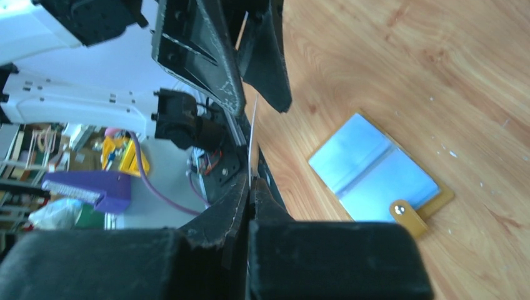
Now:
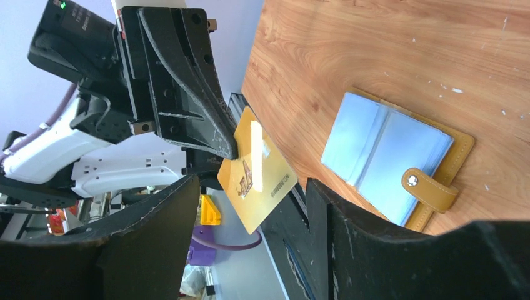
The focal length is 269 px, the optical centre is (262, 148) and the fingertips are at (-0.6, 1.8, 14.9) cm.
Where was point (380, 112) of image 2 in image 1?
[383, 143]
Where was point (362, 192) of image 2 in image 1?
[344, 202]
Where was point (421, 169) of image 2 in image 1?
[408, 203]
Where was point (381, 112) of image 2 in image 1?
[384, 144]
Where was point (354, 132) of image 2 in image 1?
[351, 150]
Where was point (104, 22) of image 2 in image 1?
out of view
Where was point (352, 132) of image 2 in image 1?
[350, 149]
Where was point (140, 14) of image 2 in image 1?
out of view
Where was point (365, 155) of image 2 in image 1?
[356, 172]
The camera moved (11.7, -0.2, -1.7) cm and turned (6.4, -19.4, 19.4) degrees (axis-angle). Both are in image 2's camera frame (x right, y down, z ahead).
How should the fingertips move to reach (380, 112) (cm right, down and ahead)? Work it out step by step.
Same point in image 1: (383, 143)
Lens distortion: small
Without the rotation = (383, 143) rotated by (-6.4, 19.4, -19.4) degrees = (509, 107)
Shift in x = 509 - 380 = 129 px
Pixels from centre = 509 - 262 = 247 px
Depth = (focal length * move right - pixels from centre * move ahead) / shift = (269 * 11.7 - 247 * (-1.7)) / 129 = (3147.3 - (-419.9)) / 129 = 3567.2 / 129 = 27.7 cm
Right of the camera = (x - centre x) * depth / focal length = (380 - 262) * 27.7 / 269 = 12.2 cm
Down from the camera = (y - centre y) * depth / focal length = (112 - 148) * 27.7 / 269 = -3.7 cm
From the fingertips = (right, down, depth) - fingertips = (12.2, -3.7, 27.7) - (-0.6, 1.8, 14.9) = (12.8, -5.5, 12.8) cm
Would the fingertips close on that exact spot? no
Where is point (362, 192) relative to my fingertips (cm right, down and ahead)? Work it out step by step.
Same point in image 1: (344, 202)
Lens distortion: small
Without the rotation = (344, 202) rotated by (-6.4, 19.4, -19.4) degrees = (486, 193)
Shift in x = 486 - 362 = 124 px
Pixels from centre = 486 - 262 = 224 px
Depth = (focal length * move right - pixels from centre * move ahead) / shift = (269 * 11.7 - 224 * (-1.7)) / 124 = (3147.3 - (-380.8)) / 124 = 3528.1 / 124 = 28.5 cm
Right of the camera = (x - centre x) * depth / focal length = (362 - 262) * 28.5 / 269 = 10.6 cm
Down from the camera = (y - centre y) * depth / focal length = (192 - 148) * 28.5 / 269 = 4.7 cm
From the fingertips = (right, down, depth) - fingertips = (10.6, 4.7, 28.5) - (-0.6, 1.8, 14.9) = (11.2, 2.9, 13.6) cm
Would the fingertips close on that exact spot? no
